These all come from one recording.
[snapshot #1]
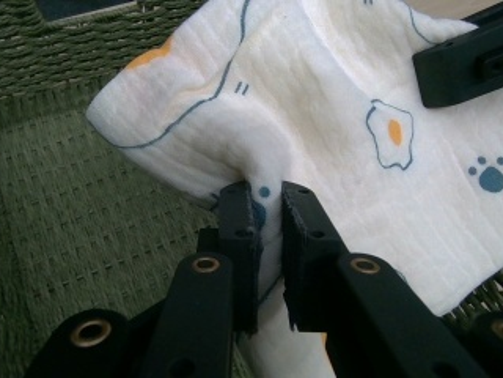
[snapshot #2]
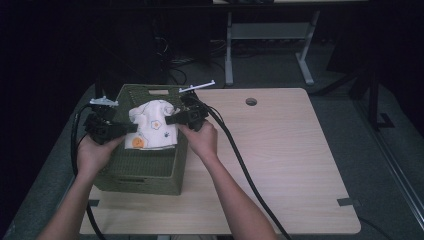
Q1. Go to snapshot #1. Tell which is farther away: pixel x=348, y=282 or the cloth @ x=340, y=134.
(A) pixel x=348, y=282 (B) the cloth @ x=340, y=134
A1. B

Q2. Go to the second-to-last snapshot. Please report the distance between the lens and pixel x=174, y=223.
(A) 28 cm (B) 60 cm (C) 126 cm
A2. A

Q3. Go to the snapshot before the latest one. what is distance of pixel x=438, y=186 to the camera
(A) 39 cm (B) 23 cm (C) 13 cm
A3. C

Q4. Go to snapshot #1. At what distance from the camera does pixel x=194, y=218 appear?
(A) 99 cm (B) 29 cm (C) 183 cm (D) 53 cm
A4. B

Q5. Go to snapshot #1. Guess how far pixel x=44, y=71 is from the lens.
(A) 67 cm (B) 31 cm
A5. B

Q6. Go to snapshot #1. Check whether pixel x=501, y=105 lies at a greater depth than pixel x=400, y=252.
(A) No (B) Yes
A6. B

